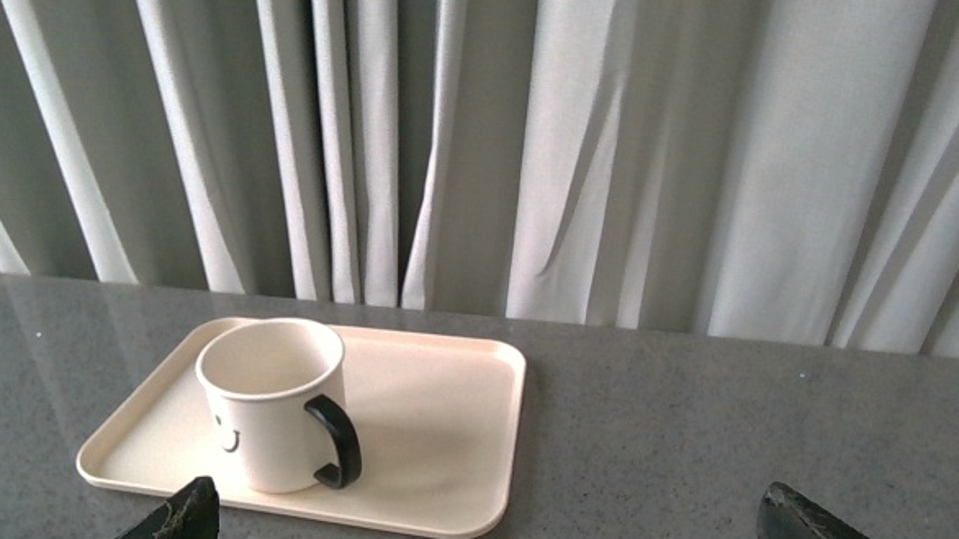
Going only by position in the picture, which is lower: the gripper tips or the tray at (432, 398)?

the gripper tips

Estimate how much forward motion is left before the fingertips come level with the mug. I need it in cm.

32.3 cm

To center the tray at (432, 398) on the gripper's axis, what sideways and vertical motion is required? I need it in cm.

1.2 cm left; 22.7 cm down

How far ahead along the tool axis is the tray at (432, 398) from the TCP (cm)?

36.3 cm

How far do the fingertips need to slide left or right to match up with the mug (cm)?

12.9 cm left

